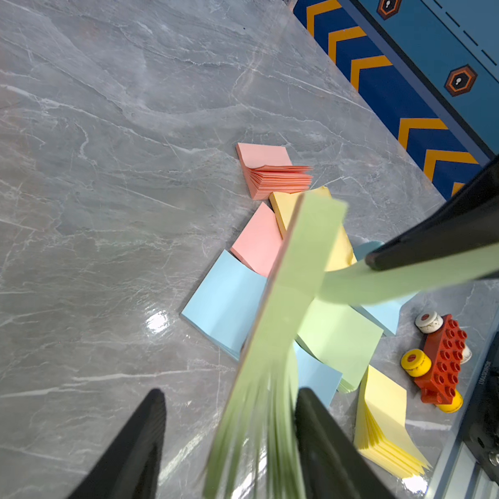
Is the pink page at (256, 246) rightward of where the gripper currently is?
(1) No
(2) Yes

(2) Yes

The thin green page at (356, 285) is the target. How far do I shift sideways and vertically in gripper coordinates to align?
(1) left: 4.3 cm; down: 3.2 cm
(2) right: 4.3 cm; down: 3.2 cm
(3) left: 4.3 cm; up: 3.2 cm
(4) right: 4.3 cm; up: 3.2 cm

(4) right: 4.3 cm; up: 3.2 cm

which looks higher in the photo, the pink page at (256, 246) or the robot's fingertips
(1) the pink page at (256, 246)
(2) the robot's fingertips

(1) the pink page at (256, 246)

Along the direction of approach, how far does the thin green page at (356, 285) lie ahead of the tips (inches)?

0.7 in

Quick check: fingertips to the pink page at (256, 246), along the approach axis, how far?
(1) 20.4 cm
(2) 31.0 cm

(1) 20.4 cm

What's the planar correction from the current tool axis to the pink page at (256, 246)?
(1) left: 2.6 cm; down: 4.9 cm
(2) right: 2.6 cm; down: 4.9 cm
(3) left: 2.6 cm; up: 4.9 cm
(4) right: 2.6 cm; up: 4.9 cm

(2) right: 2.6 cm; down: 4.9 cm

